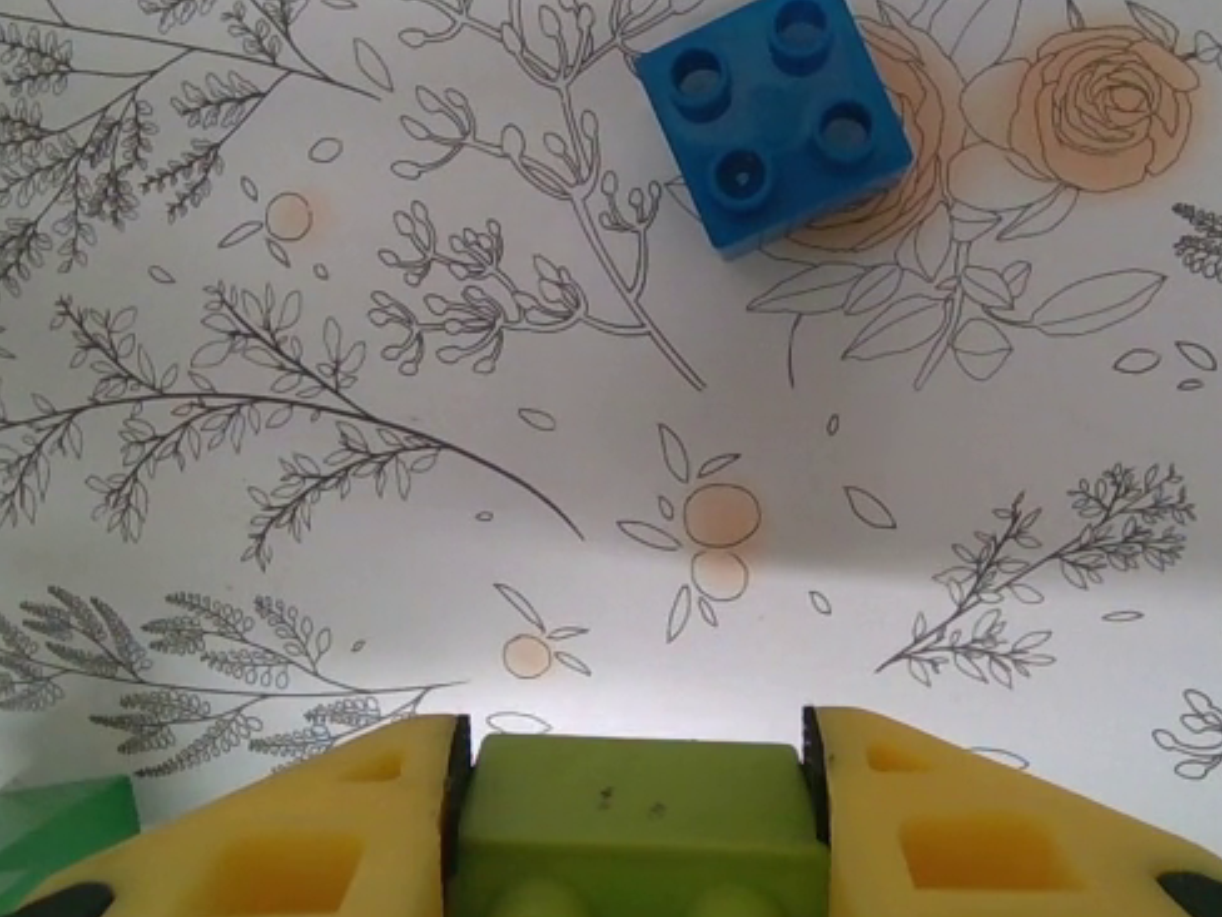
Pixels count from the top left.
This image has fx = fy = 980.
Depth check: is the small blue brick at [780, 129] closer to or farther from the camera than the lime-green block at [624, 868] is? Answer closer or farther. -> farther
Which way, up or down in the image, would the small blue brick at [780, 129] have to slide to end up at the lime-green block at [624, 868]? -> down
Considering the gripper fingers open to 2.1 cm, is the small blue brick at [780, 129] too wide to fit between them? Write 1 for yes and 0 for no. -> 1
